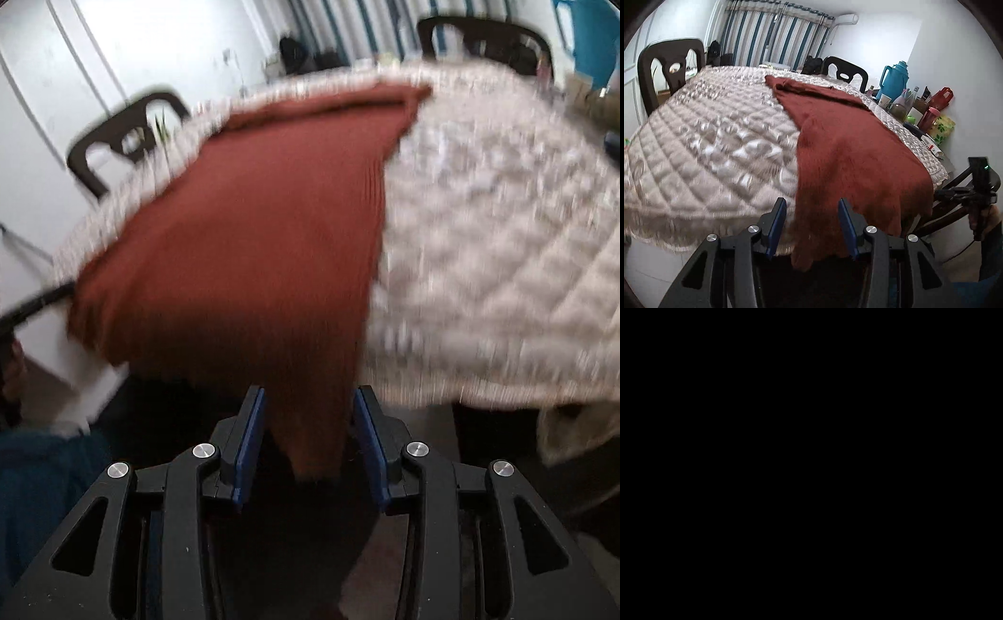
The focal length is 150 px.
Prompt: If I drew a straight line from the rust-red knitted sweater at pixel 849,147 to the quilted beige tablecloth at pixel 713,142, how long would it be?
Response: 188 millimeters

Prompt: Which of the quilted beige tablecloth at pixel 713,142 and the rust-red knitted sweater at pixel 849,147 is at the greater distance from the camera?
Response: the rust-red knitted sweater

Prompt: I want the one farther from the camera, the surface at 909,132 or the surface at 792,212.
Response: the surface at 909,132

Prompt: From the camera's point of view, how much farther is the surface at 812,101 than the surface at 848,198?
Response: 194 millimeters

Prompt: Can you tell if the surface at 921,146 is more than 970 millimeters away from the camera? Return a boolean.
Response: false

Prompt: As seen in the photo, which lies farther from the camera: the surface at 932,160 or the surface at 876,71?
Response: the surface at 876,71

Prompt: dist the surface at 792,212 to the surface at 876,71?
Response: 2948 millimeters

